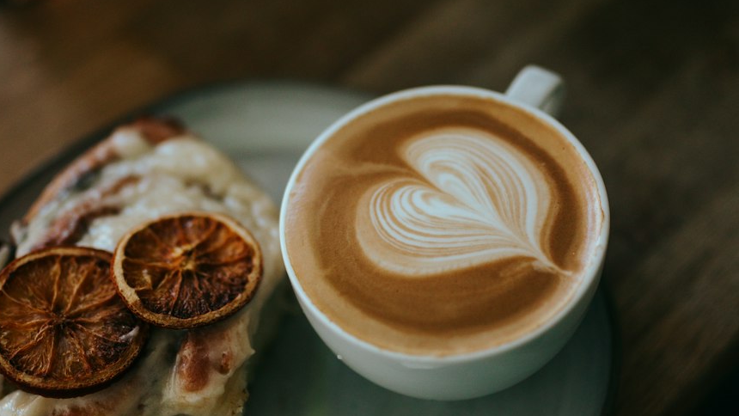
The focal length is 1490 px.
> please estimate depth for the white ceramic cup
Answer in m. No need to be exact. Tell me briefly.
That's 0.39 metres.
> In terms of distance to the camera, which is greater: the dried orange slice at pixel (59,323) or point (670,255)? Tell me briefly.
It would be point (670,255).
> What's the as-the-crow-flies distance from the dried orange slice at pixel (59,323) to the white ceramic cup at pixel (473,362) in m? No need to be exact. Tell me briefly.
Somewhere around 0.12 metres.
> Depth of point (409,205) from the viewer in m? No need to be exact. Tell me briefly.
Estimated at 0.42 metres.
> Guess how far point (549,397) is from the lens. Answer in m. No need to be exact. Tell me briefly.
Somewhere near 0.43 metres.
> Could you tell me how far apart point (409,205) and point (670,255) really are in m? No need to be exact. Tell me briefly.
Estimated: 0.11 metres.
